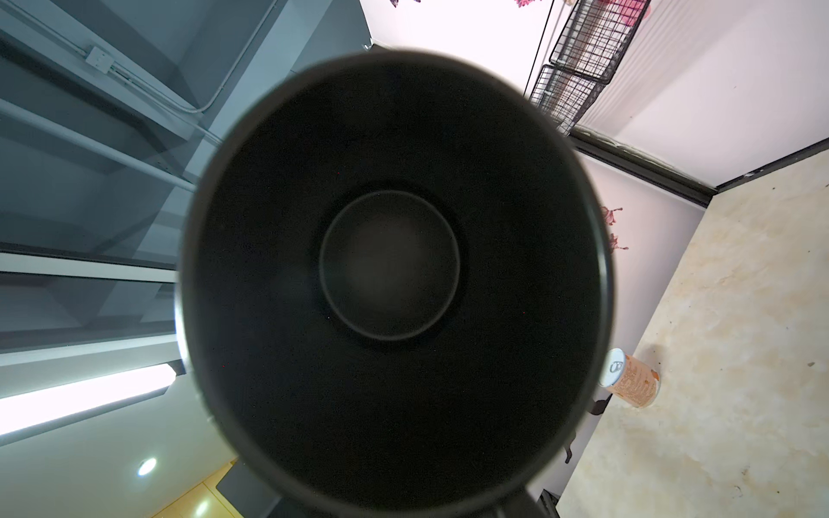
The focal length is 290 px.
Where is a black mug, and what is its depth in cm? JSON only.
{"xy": [343, 402], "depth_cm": 8.7}
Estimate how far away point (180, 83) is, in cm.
209.9
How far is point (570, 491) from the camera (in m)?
0.574
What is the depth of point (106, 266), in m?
1.540
